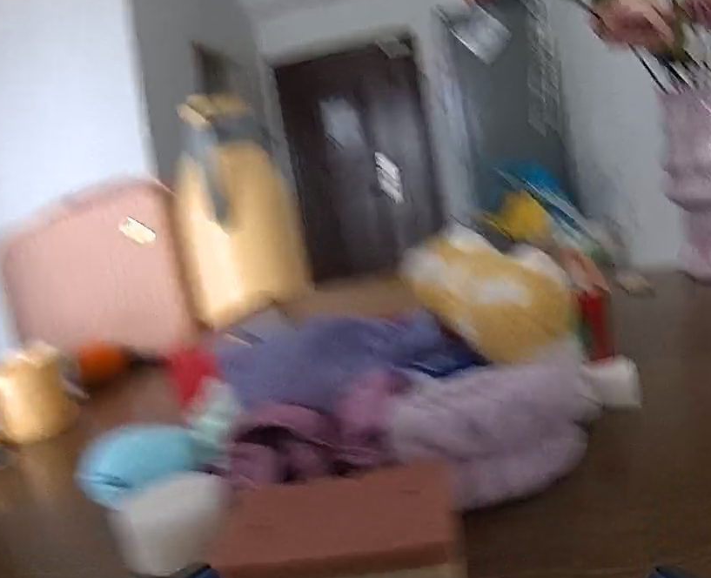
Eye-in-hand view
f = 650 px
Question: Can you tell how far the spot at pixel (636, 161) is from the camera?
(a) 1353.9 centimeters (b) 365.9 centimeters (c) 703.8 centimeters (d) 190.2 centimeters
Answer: (d)

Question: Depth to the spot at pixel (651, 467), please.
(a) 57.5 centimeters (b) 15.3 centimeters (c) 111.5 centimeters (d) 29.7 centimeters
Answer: (d)

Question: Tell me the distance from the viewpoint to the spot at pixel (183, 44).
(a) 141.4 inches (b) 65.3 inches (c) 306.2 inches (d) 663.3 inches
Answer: (a)

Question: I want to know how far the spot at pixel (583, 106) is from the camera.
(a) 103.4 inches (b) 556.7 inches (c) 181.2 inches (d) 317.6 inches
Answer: (a)

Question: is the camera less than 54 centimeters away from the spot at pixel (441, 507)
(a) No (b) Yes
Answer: (b)

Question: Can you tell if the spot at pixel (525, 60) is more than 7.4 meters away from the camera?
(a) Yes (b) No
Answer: (b)

